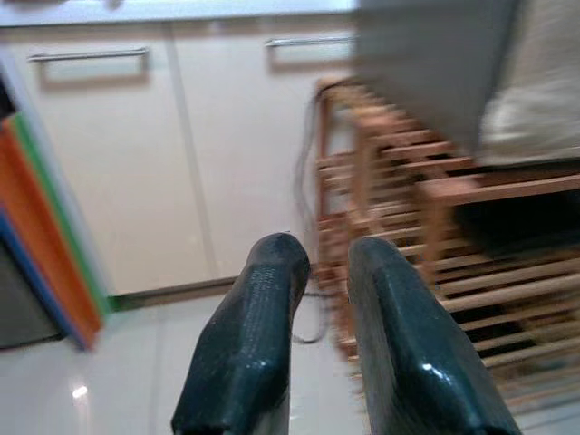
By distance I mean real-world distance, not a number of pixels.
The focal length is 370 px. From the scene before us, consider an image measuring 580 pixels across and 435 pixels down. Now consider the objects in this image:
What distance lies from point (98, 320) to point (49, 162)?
44.9 centimetres

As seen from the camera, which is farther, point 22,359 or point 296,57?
point 22,359

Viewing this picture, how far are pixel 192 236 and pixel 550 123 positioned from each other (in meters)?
0.80

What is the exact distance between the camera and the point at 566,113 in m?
0.40

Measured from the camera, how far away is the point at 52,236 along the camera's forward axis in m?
0.84

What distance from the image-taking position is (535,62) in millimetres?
365

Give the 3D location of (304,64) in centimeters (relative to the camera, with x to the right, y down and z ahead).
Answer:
(2.4, -32.4, 77.7)

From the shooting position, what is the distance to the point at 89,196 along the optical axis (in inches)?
33.49

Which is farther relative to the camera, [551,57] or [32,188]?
[32,188]

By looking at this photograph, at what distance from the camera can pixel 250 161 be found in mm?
879

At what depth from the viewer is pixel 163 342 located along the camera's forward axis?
1003 mm

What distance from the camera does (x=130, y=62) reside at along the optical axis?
71.1 cm

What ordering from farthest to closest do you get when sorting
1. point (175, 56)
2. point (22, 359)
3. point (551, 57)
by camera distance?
point (22, 359)
point (175, 56)
point (551, 57)

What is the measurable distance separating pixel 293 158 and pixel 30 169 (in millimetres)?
564

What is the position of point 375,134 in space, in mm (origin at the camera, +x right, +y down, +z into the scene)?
(123, -124, 547)

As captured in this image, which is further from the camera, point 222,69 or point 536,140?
point 222,69

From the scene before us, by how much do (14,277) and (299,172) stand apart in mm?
714

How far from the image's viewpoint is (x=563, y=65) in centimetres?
37.2

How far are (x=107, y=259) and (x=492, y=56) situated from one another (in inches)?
37.03

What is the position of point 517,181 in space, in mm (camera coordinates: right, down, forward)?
(266, -43, 433)

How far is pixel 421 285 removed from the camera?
0.243ft

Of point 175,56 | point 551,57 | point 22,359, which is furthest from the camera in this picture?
point 22,359

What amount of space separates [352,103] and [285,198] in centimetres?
37.2
